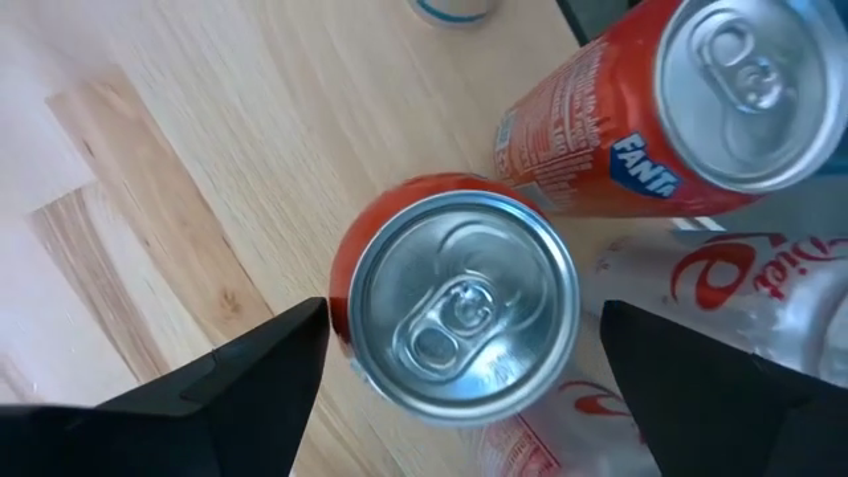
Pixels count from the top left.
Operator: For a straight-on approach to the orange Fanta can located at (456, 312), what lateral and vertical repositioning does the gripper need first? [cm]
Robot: 0.3 left / 0.5 up
